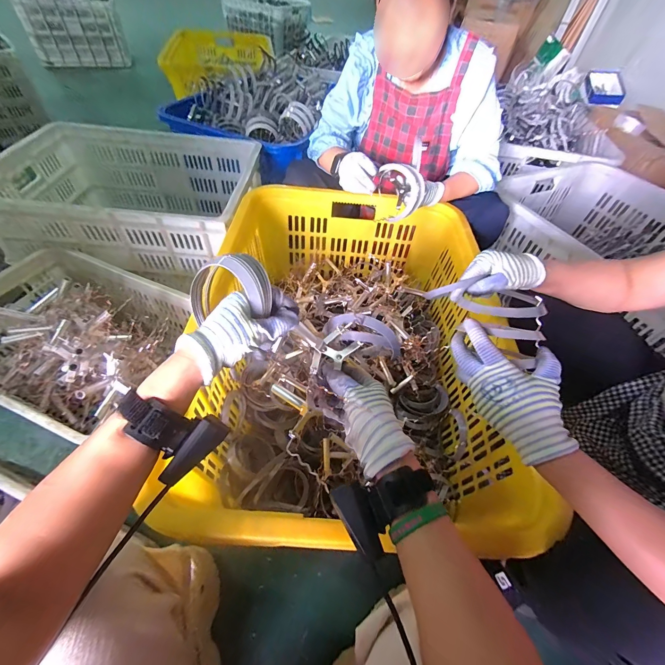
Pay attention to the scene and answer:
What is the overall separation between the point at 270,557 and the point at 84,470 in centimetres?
58.7

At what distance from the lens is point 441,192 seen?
0.783 meters

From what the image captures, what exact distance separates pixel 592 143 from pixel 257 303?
67.18 inches

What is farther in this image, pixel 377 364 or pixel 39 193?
pixel 39 193

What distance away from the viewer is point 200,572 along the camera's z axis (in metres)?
0.620

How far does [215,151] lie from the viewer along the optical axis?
109.4 cm

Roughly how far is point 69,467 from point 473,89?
108.1 cm

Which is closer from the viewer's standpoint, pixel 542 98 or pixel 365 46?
pixel 365 46

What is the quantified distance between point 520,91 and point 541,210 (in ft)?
2.084

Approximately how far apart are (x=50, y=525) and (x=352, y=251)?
3.041 feet

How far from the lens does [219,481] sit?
26.01 inches

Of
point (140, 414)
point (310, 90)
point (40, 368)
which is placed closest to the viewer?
point (140, 414)

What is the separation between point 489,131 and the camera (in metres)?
0.844

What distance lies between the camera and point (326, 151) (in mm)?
877

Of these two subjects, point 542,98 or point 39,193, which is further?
point 542,98

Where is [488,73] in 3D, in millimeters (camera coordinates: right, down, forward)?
(388, -645, 785)

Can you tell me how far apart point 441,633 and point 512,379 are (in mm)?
251

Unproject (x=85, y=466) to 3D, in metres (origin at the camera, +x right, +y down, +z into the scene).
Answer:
(-0.199, 0.108, 0.253)

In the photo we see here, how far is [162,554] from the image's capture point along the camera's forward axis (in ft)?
1.638

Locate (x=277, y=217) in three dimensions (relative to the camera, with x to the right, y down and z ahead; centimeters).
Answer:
(-16.0, -33.6, 92.3)

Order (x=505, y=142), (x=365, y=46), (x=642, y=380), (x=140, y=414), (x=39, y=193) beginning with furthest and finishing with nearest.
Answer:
(x=505, y=142) → (x=39, y=193) → (x=365, y=46) → (x=642, y=380) → (x=140, y=414)

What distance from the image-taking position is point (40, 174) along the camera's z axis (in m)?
0.999

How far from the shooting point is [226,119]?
118.3 centimetres
